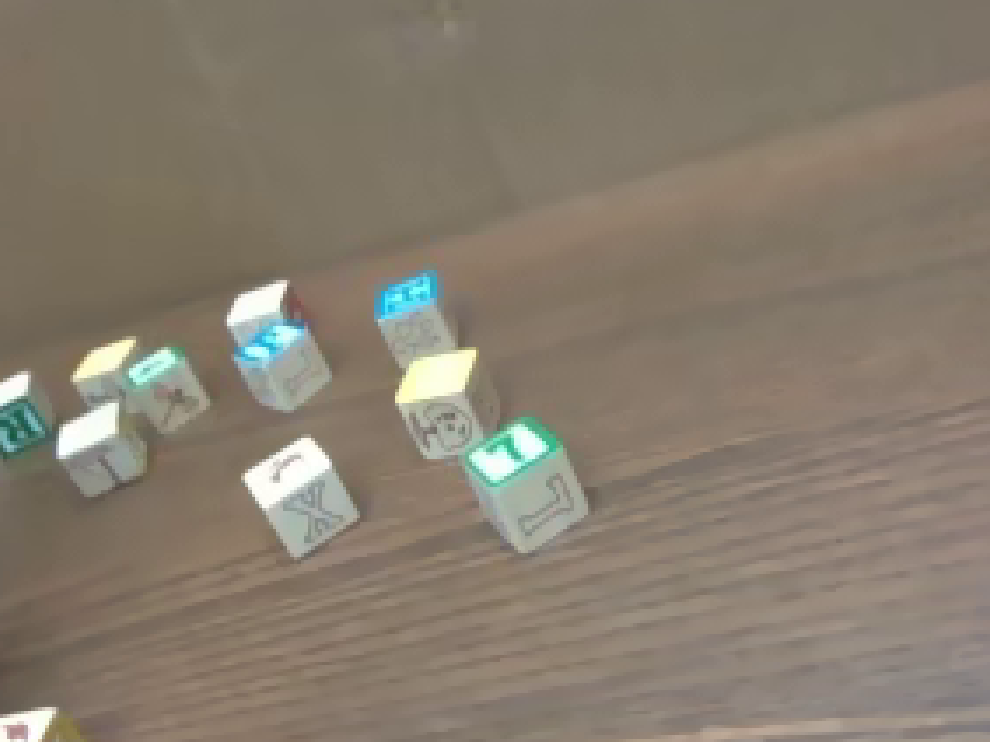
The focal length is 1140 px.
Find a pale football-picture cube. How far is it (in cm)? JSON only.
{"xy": [295, 481], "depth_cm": 43.1}
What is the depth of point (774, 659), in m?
0.315
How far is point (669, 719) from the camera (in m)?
0.311
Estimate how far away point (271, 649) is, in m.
0.399
